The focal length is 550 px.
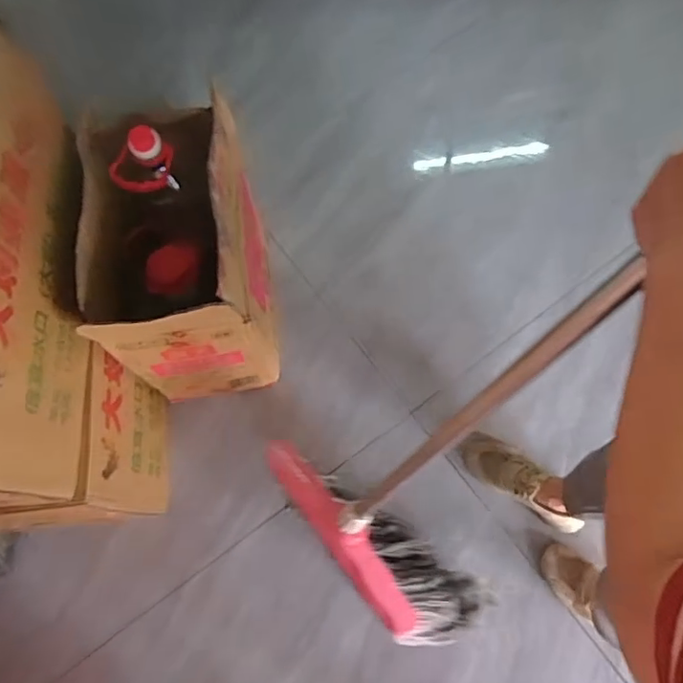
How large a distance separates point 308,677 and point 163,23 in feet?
6.581

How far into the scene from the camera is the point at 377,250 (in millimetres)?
1340

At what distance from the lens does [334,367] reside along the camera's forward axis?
1.218m

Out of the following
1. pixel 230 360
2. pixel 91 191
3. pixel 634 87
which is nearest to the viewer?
pixel 91 191

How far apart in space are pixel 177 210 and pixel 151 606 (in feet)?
2.564

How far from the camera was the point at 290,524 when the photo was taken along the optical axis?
1168 millimetres

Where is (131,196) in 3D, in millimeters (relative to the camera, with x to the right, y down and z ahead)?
(-362, -250, 956)

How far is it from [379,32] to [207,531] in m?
1.511

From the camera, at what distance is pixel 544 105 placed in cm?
165.6

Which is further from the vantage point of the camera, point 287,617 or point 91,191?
point 287,617

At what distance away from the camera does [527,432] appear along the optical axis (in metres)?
1.227

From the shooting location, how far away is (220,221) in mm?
913

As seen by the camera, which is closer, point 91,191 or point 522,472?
point 91,191

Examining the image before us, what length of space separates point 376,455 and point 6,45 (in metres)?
0.930

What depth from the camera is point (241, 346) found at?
1003 millimetres

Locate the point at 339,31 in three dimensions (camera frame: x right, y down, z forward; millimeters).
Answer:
(-7, -939, 1678)

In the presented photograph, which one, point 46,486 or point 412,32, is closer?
point 46,486

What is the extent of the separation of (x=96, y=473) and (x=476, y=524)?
0.728 m

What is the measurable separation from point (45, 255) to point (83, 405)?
243 millimetres

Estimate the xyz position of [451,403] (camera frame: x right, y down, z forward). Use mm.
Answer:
(240, 135, 1215)

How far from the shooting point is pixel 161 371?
1.061 meters

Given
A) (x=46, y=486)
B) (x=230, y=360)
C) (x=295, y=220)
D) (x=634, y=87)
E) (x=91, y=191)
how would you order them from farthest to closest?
(x=634, y=87), (x=295, y=220), (x=230, y=360), (x=91, y=191), (x=46, y=486)

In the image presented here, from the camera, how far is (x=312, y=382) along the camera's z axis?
1.195 metres
